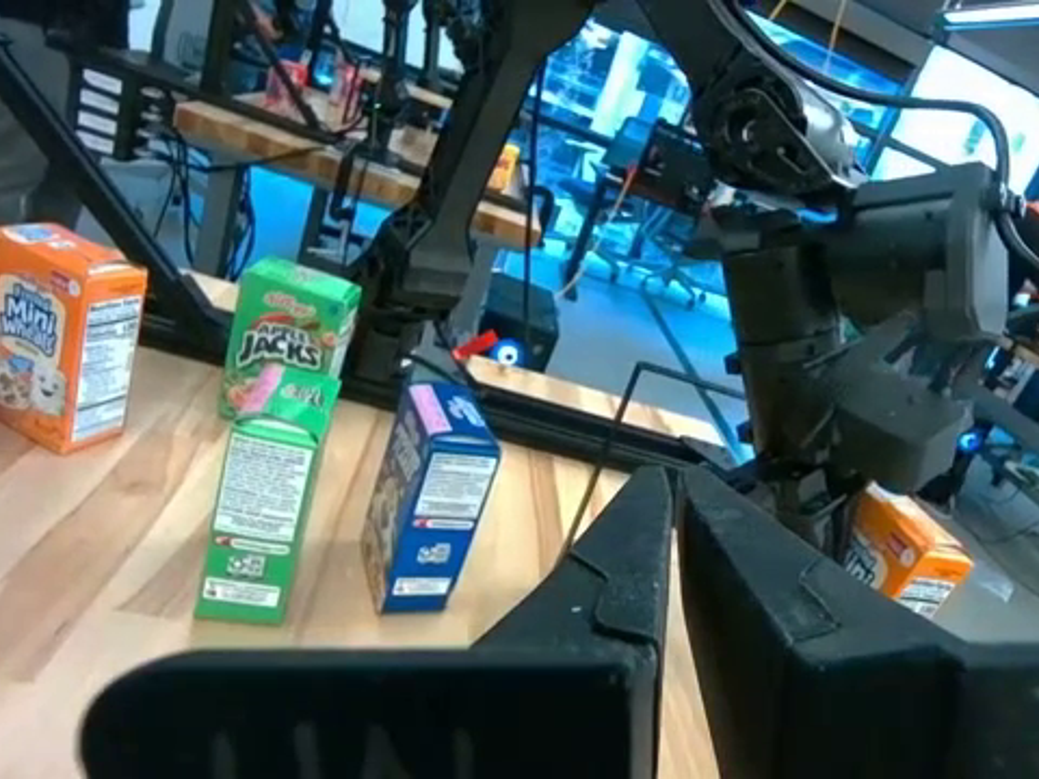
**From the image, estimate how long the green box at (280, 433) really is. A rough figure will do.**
It measures roughly 13 centimetres.

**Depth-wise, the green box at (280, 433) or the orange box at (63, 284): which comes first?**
The closer one is the green box.

